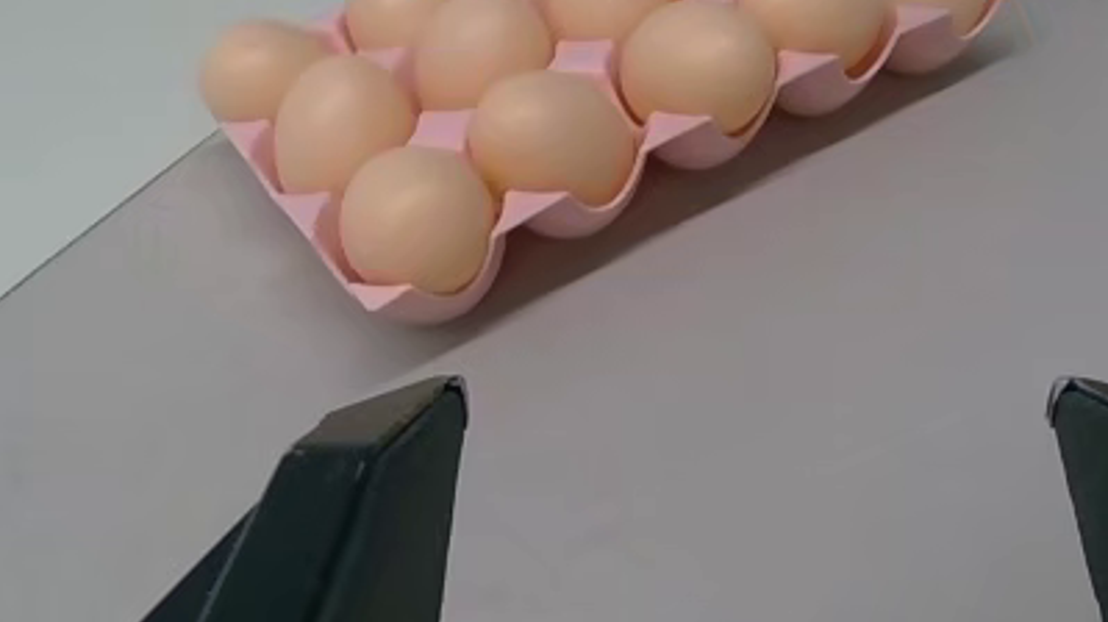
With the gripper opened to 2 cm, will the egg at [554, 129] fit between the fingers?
No
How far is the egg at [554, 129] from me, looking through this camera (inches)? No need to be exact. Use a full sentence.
The egg at [554, 129] is at a depth of 11 in.
